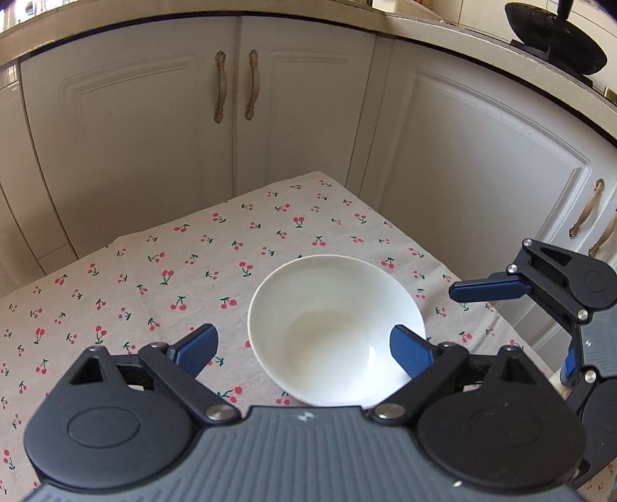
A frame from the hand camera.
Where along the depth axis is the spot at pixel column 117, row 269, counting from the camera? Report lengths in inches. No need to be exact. Roughly 9 inches.
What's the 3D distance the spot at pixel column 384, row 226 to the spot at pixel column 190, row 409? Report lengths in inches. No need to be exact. Roughly 12 inches.
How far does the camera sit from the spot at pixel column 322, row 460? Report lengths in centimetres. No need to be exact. Roughly 4 centimetres.
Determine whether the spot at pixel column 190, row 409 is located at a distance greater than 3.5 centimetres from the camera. Yep.
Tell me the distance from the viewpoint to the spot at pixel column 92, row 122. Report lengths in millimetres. Roughly 327 millimetres.
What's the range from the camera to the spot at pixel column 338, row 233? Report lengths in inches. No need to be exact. Roughly 12 inches.
